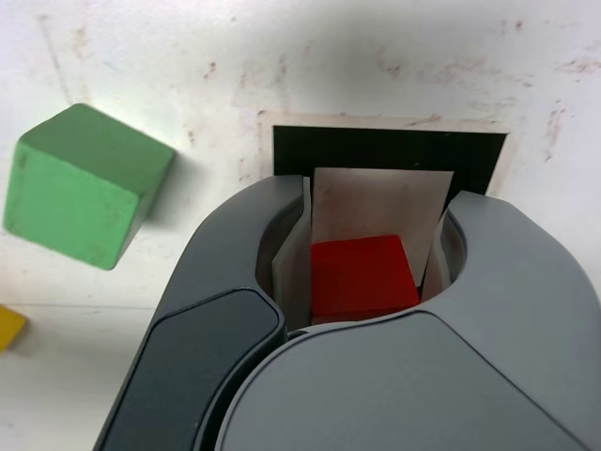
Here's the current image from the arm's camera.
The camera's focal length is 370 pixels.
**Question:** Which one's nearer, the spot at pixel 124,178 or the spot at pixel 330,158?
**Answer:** The spot at pixel 124,178

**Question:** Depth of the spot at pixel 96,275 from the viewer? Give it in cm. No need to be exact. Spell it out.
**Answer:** Twenty centimetres

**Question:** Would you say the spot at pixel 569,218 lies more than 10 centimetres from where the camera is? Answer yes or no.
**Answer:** Yes

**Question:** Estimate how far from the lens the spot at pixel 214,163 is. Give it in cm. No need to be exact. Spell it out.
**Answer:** Sixteen centimetres

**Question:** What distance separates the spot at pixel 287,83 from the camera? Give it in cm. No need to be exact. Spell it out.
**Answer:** Fourteen centimetres

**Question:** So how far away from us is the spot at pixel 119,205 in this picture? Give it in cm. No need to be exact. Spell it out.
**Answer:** Thirteen centimetres

